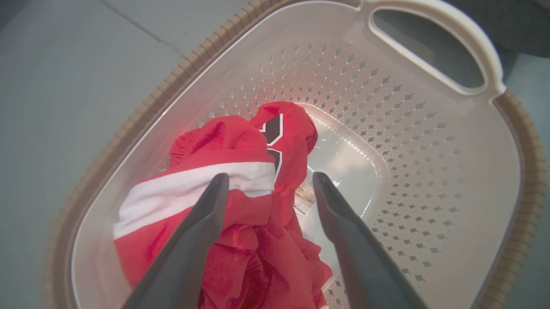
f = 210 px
<question>Out of the spot at (x=398, y=104) and the spot at (x=448, y=279), which is closer in?</question>
<answer>the spot at (x=448, y=279)</answer>
<question>depth of the spot at (x=338, y=69)
Answer in millimeters.</question>
<answer>201 millimetres</answer>
<question>The spot at (x=82, y=251) closer than 90 millimetres to the lens?</question>
<answer>nope</answer>
<question>Tell me the distance between the camera and the spot at (x=110, y=47). Answer in millimeters.</question>
<answer>315 millimetres</answer>
<question>Determine whether the spot at (x=74, y=148) is positioned farther from the camera than the spot at (x=224, y=128).</question>
<answer>yep</answer>
